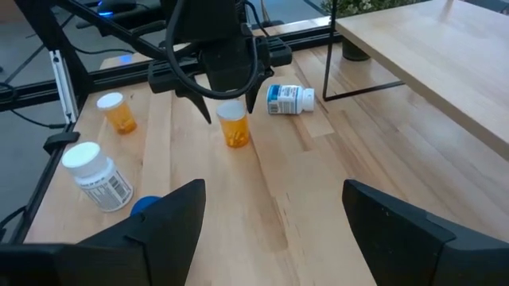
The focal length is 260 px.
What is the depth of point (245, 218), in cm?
33.0
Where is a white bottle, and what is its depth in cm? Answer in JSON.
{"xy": [290, 100], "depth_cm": 44.5}
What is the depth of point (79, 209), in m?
0.367
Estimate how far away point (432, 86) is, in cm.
24.9
